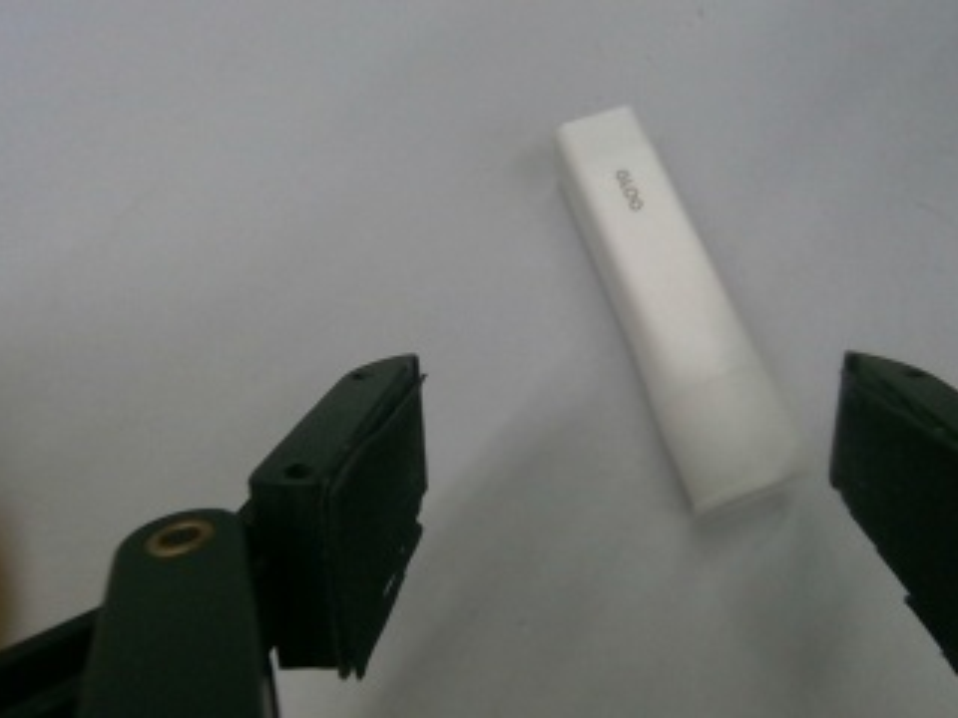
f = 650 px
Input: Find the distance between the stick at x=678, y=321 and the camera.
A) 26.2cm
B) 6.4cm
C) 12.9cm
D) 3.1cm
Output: C)
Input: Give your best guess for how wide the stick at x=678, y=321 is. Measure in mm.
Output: 22mm
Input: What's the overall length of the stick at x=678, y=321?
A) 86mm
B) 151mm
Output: A)
